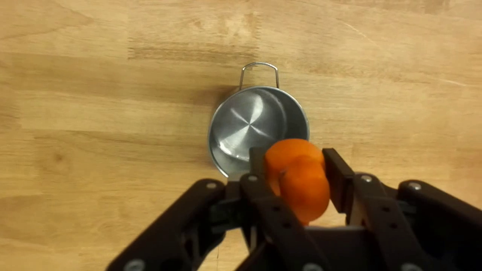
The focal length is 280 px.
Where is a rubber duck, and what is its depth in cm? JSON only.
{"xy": [301, 180], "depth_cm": 13.9}
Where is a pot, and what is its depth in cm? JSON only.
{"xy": [244, 113], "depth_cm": 29.5}
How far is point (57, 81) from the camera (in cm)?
28.2
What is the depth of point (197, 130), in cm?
31.2
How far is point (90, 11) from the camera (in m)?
0.270
